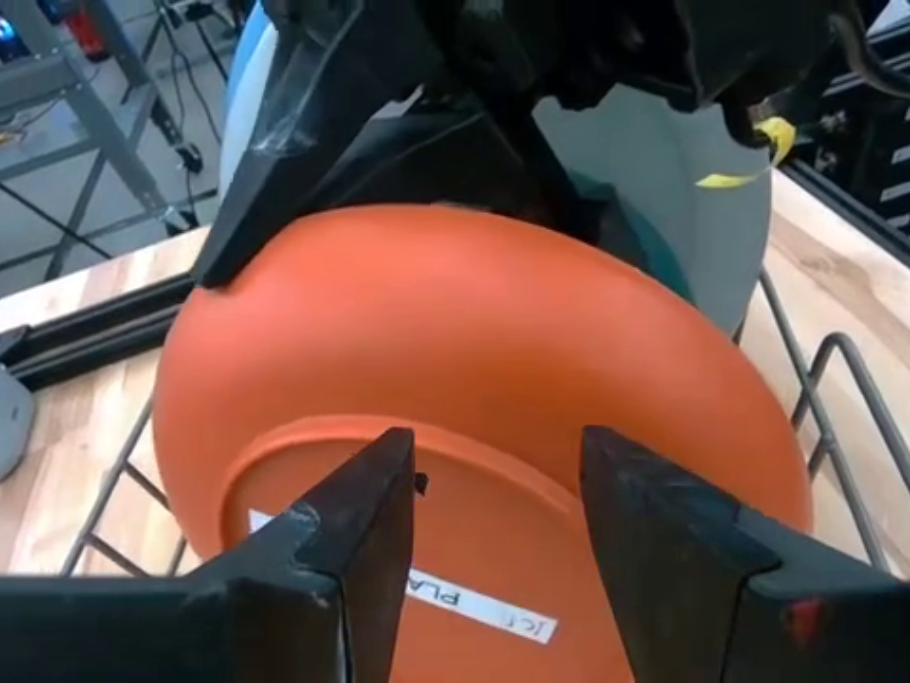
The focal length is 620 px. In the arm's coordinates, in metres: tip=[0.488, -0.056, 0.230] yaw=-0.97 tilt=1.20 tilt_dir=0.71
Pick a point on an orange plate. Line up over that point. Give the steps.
Orange plate: pixel (465, 382)
Where the gripper would land: (542, 559)
Offset right in the image ≈ -0.008 m
Offset up in the image ≈ 0.021 m
Image right, in the arm's axes = (cos(yaw), sin(yaw)) = (cos(-0.97), sin(-0.97)) = (0.565, -0.825)
Image up, in the arm's axes = (-sin(yaw), cos(yaw)) = (0.825, 0.565)
Move = offset right × image right + offset up × image up = -0.008 × (0.565, -0.825) + 0.021 × (0.825, 0.565) = (0.013, 0.018) m
Target = tip + move = (0.488, -0.056) + (0.013, 0.018) = (0.501, -0.038) m
Length of the move = √(0.013² + 0.018²) = 0.022 m
Lined up before the move (within 0.02 m)? 0.022 ≥ 0.02, so no
